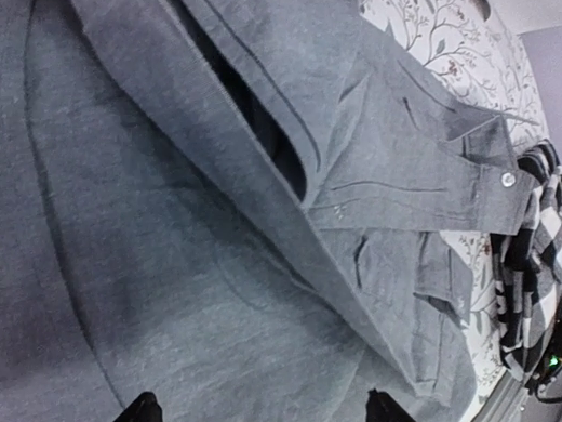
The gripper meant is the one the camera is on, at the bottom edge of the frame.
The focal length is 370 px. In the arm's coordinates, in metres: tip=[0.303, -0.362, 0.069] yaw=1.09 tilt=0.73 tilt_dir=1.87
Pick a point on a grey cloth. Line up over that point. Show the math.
Grey cloth: pixel (120, 247)
Going straight down, the gripper lands at: (183, 352)
Error right in the picture ≈ -0.025 m
Error up in the picture ≈ 0.046 m
Picture right, in the arm's axes = (cos(yaw), sin(yaw)) = (cos(1.09), sin(1.09)) = (0.462, 0.887)
Picture up, in the arm's axes = (-sin(yaw), cos(yaw)) = (-0.887, 0.462)
Move = error right × picture right + error up × picture up = -0.025 × (0.462, 0.887) + 0.046 × (-0.887, 0.462) = (-0.052, -0.001) m
Target = tip + move = (0.303, -0.362) + (-0.052, -0.001) = (0.251, -0.363) m
Distance to move = √((-0.052)² + (-0.001)²) = 0.052 m
Lined up before moving (within 0.02 m)? 0.052 ≥ 0.02, so no
